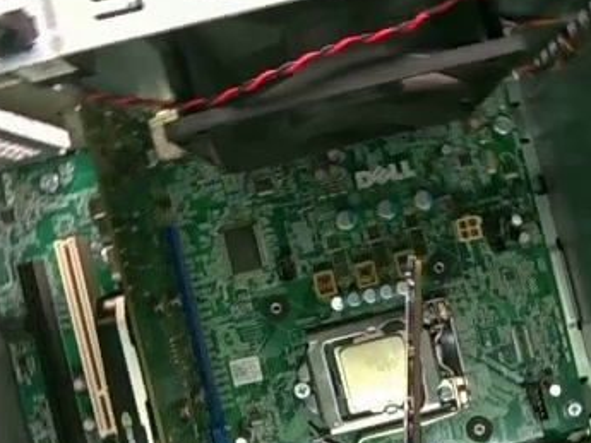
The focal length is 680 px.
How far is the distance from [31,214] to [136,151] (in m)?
0.066

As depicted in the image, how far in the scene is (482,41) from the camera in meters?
0.164

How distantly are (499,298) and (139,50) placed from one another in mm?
198

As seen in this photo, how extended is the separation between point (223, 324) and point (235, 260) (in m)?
0.029

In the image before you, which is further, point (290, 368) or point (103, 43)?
point (290, 368)

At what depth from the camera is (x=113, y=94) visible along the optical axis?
0.620ft

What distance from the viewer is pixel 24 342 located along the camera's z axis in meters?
0.313

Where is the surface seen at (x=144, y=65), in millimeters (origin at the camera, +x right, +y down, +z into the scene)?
(-37, -39, 175)

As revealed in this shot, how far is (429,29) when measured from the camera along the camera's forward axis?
0.161 metres

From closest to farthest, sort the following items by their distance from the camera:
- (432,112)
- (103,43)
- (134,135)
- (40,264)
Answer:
(103,43), (432,112), (134,135), (40,264)

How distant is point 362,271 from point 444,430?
0.081 metres

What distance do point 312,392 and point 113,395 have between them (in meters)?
0.094

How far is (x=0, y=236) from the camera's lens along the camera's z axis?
1.039ft

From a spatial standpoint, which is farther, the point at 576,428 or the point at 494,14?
the point at 576,428

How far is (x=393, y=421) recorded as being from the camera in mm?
295

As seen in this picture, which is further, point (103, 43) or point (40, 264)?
point (40, 264)

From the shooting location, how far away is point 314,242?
305 millimetres

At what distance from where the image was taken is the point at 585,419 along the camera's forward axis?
292mm

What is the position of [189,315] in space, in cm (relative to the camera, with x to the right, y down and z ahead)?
(-4.5, 4.0, 29.6)

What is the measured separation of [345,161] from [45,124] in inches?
4.85

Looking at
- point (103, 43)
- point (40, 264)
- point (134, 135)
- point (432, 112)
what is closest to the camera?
point (103, 43)

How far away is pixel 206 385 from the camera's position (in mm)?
296

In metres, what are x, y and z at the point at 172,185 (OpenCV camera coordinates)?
(-0.054, -0.016, 0.312)
